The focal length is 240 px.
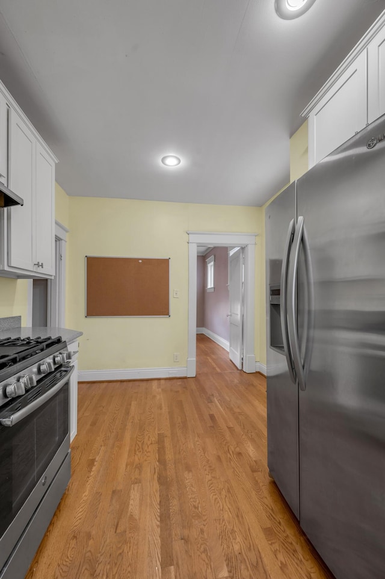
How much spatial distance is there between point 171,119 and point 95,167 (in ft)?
3.74

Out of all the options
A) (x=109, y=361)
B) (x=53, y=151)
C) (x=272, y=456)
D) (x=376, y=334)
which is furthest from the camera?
(x=109, y=361)

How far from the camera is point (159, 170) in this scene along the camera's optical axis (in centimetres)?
272

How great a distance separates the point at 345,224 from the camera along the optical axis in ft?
3.02

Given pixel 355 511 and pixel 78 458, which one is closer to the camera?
pixel 355 511

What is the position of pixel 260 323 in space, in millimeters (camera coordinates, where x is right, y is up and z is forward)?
(1068, -536, 3861)

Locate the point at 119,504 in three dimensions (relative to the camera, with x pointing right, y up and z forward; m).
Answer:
(-0.43, -1.26, 1.44)

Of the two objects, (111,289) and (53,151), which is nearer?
(53,151)

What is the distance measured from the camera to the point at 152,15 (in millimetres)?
1202

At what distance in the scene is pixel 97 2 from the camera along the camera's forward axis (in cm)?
114

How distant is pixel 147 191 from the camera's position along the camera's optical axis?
10.7 feet

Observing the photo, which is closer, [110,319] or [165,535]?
[165,535]

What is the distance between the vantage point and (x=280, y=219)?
143 centimetres

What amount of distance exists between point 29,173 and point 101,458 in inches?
83.8

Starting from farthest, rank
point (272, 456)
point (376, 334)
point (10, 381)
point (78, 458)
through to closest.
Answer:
point (78, 458), point (272, 456), point (10, 381), point (376, 334)

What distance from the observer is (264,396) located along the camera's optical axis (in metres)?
2.98

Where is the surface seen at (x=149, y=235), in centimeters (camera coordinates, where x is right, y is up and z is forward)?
(-63, 80, 360)

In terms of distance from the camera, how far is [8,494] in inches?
36.1

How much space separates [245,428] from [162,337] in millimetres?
1751

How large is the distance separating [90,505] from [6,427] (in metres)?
0.92

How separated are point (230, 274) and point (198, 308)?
10.5 feet

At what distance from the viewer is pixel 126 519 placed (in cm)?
133

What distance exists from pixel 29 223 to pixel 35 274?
1.24 ft
